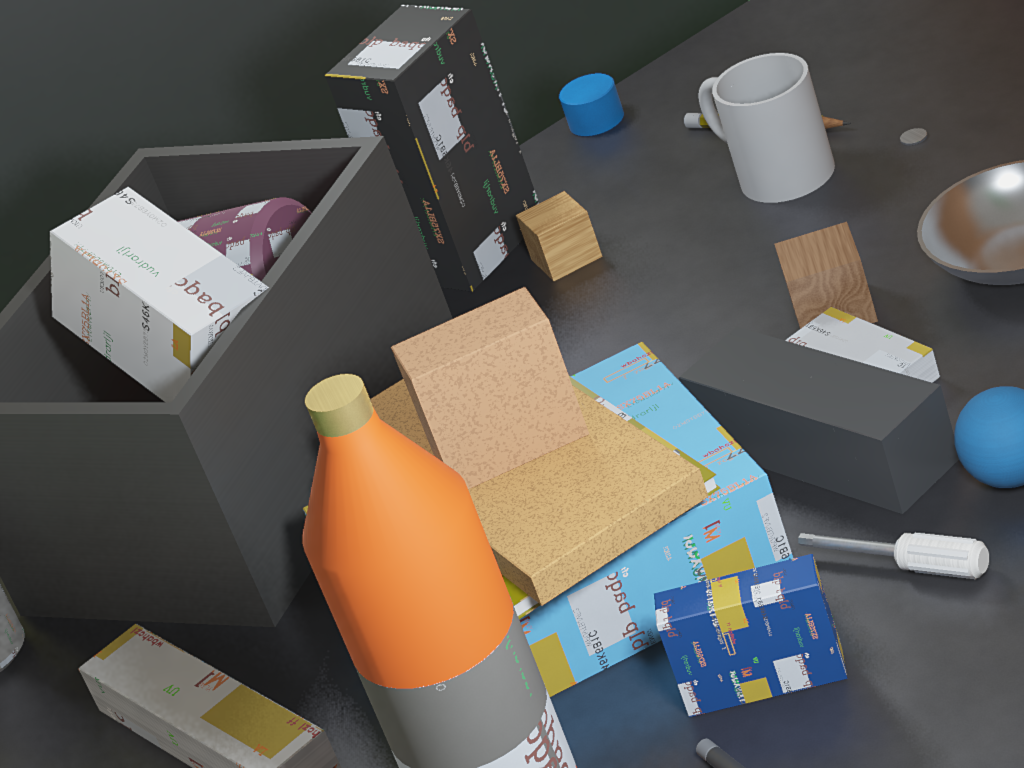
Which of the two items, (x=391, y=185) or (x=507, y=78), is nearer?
(x=391, y=185)

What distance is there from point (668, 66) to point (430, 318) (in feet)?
1.252

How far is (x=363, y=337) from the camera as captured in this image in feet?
6.208

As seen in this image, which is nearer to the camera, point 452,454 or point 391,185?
point 452,454

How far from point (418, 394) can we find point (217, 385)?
174mm

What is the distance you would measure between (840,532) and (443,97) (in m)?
0.479

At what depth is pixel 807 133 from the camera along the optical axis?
2005 millimetres

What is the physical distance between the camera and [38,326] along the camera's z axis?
1893 mm

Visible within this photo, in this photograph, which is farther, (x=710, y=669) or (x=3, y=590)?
(x=3, y=590)

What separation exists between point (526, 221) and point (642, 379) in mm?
300

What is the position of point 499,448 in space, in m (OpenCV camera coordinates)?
(-0.007, 0.037, 1.657)

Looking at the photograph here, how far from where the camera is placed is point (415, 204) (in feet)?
6.653

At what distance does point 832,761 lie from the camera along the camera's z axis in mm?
1547

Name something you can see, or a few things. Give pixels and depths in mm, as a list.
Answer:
- box (750,635): 1578 mm
- cylinder (591,104): 2170 mm

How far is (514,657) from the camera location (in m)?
1.473

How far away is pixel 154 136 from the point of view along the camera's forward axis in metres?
2.368

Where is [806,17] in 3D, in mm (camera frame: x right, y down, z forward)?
(230, -286, 2237)

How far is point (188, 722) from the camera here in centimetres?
168.4
